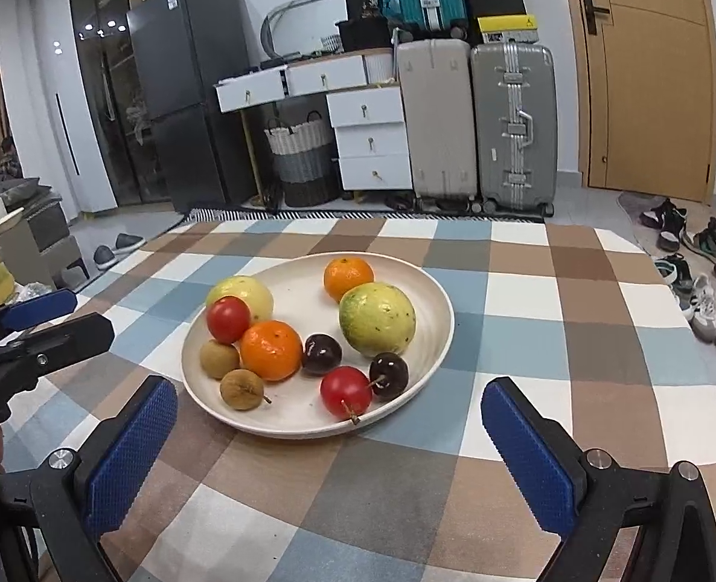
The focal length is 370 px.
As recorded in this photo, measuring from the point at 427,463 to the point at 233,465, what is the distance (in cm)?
12.4

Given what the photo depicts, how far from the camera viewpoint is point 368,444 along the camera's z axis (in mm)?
223

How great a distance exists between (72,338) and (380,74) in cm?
185.9

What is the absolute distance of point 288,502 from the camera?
19.1 cm

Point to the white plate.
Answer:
[436, 343]

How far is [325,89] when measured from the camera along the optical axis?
5.579ft

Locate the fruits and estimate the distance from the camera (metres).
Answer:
(314,342), 0.269 metres

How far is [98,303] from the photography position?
0.42 metres

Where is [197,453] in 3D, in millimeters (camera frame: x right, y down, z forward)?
(-110, 115, 224)

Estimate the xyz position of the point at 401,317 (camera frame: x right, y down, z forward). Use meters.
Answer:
(0.030, 0.018, 0.254)

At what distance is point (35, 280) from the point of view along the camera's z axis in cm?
109.4

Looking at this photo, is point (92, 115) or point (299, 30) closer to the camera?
point (299, 30)

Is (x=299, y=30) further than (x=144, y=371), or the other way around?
(x=299, y=30)

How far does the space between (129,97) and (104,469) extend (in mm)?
3178

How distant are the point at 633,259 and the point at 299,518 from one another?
426 mm

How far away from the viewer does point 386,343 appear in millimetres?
253

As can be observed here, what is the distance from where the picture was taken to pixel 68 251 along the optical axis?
1583 millimetres

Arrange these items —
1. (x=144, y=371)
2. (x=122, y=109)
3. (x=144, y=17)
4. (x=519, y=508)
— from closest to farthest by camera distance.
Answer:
1. (x=519, y=508)
2. (x=144, y=371)
3. (x=144, y=17)
4. (x=122, y=109)

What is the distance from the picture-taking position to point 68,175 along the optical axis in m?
2.87
